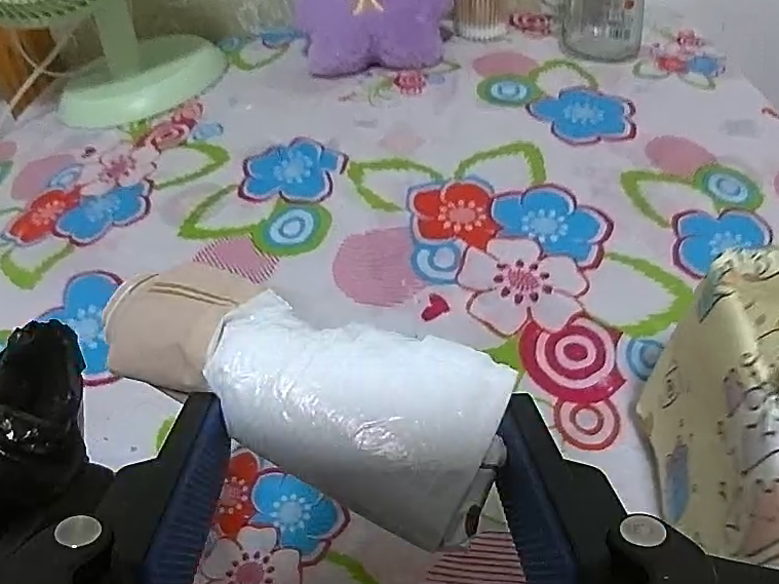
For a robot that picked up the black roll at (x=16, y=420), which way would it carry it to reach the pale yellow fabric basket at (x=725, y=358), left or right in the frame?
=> Right.
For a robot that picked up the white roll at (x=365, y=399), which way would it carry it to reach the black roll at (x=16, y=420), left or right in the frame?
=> Left.
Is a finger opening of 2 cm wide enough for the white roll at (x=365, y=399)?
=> Nope.
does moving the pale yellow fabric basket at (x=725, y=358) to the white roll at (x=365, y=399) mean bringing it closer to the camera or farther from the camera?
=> Closer.
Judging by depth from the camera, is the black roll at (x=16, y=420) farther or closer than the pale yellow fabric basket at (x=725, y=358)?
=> Closer.
